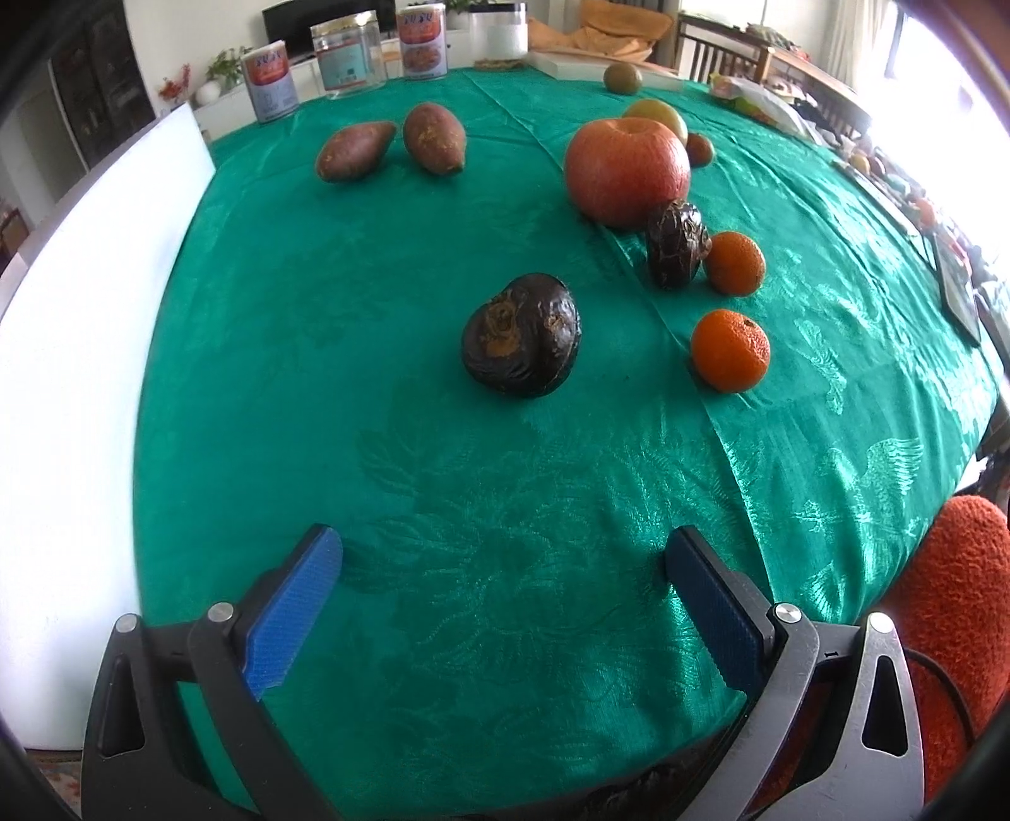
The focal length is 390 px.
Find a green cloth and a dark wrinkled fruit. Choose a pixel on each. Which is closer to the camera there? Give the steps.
Green cloth: pixel (499, 648), depth ≈ 9.8 cm
Dark wrinkled fruit: pixel (521, 340), depth ≈ 11.8 cm
Depths: 9.8 < 11.8
Answer: green cloth
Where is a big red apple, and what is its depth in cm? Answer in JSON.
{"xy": [625, 167], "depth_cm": 14.5}
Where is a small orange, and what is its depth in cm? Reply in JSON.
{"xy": [731, 352], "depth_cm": 12.0}
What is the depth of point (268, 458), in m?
0.13
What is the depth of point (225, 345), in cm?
15.3
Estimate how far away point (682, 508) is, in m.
0.12
